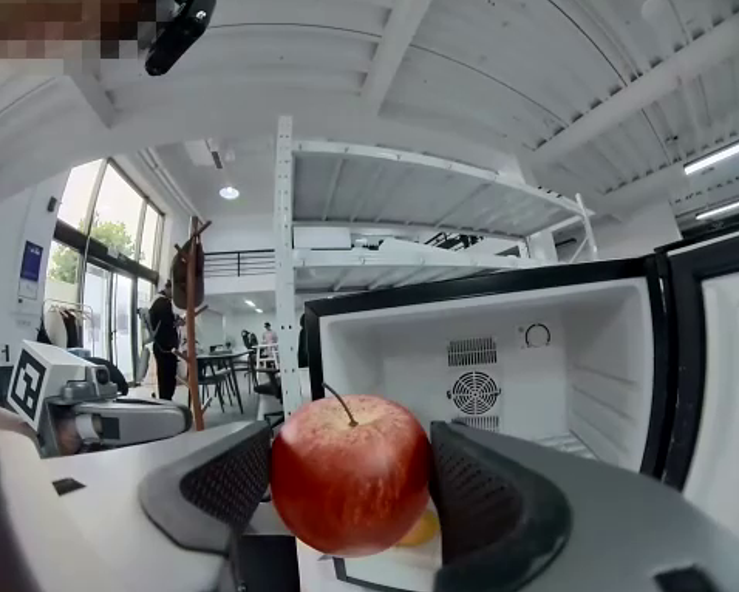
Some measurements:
- Which one is more distant from the lens: the surface at x=204, y=201 or the apple @ x=350, y=472?
= surface at x=204, y=201
- Which one is more distant from the lens: the surface at x=215, y=170 or the surface at x=558, y=309?
= surface at x=215, y=170
- Which one is more distant from the lens: the surface at x=501, y=261 or the surface at x=181, y=326?
= surface at x=181, y=326
- Which one is more distant from the lens: the surface at x=412, y=156 or the surface at x=416, y=221?
= surface at x=416, y=221
- Between the surface at x=412, y=156 and the surface at x=501, y=261, how far is it? Give it in cm. Digits only.
= 54.0
- How far is the apple @ x=350, y=472 away from the surface at x=181, y=326? Give it in cm. Digits only.
= 290.3
- Checking: how far is the surface at x=204, y=201 from the surface at x=558, y=309? Give it in cm. Digits only.
= 705.2
